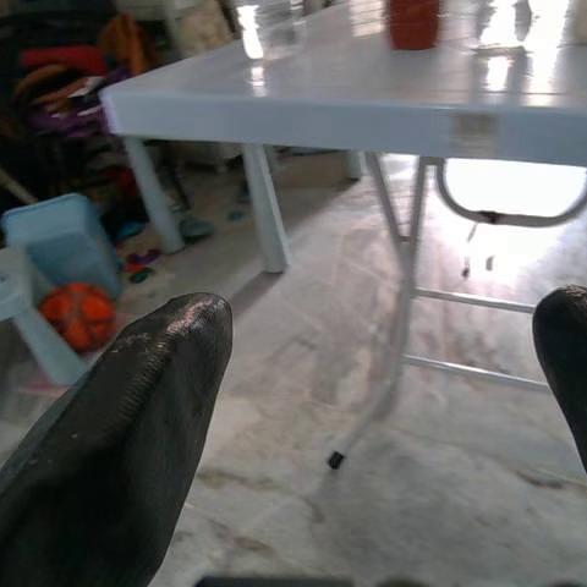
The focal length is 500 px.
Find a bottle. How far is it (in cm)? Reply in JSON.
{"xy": [412, 21], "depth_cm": 50.7}
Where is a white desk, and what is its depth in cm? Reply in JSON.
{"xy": [449, 115], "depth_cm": 37.1}
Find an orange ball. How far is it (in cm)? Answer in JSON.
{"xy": [77, 313], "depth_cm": 123.8}
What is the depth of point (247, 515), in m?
0.930
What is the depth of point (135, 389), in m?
0.064
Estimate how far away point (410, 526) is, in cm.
88.1
